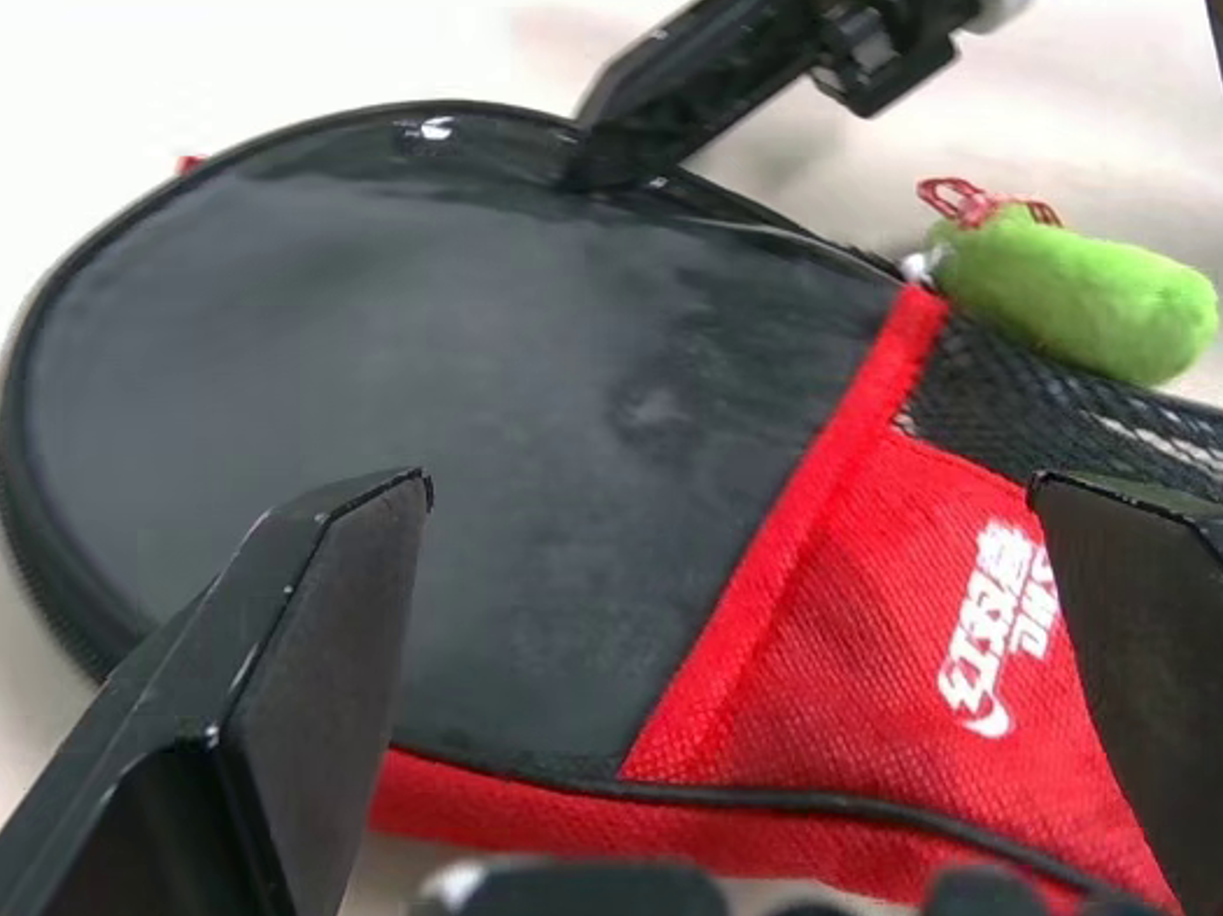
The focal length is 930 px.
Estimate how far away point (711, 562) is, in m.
0.164
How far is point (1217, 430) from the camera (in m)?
0.180
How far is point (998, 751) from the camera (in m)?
0.135
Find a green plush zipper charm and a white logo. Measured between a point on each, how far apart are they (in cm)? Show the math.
Green plush zipper charm: at (1117, 311), depth: about 19.2 cm
White logo: at (1009, 614), depth: about 15.3 cm
Offset in the image plane: about 6.7 cm
Depth offset = 19.2 - 15.3 = 3.9 cm
Distance = sqrt(offset in the image plane^2 + depth offset^2) = sqrt(6.7^2 + 3.9^2) = 7.8 cm
